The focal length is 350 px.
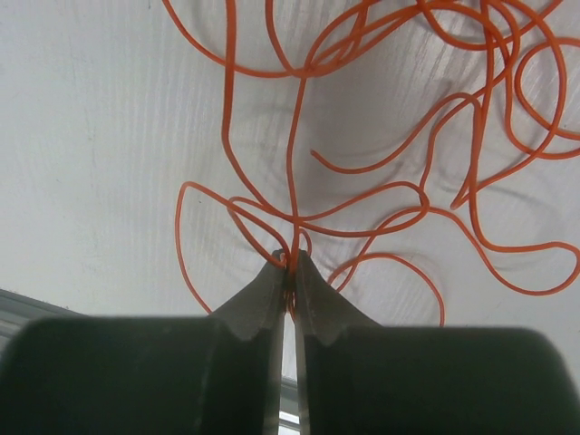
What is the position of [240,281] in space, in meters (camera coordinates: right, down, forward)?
(-0.027, 0.032, 0.190)

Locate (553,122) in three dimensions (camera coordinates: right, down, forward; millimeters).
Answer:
(91, -35, 122)

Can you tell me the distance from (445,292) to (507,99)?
9.0 cm

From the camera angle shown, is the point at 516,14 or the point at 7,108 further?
the point at 7,108

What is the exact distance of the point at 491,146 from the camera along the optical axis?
0.130 meters

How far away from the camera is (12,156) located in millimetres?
174

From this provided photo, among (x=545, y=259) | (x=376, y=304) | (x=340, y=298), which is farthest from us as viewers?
(x=376, y=304)

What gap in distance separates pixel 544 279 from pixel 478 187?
57mm

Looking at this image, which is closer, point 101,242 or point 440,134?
point 440,134

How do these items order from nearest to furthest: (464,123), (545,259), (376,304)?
(464,123)
(545,259)
(376,304)

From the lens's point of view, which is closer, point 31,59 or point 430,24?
point 430,24

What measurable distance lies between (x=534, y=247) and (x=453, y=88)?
78 mm

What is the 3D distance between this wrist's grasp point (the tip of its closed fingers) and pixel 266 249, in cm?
2.8

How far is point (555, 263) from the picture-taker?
150 mm

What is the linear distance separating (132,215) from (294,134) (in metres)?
0.096

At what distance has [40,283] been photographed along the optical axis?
224 mm

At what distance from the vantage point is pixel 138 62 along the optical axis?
138 mm

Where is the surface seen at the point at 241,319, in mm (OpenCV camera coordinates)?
(-11, 22, 79)

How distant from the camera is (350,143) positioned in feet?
0.457

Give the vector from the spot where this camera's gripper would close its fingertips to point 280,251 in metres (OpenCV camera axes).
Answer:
(-0.004, -0.003, 0.023)

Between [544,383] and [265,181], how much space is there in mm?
133

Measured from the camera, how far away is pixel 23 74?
15.0 centimetres

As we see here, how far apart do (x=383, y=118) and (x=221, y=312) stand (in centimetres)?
9.2

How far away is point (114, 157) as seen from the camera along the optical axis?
0.163 metres

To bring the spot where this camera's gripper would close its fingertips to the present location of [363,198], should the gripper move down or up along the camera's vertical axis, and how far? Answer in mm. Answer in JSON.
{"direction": "up", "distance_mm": 27}

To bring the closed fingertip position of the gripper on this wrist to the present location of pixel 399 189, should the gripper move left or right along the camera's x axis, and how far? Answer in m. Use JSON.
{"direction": "right", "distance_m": 0.046}

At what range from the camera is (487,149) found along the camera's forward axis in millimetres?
131
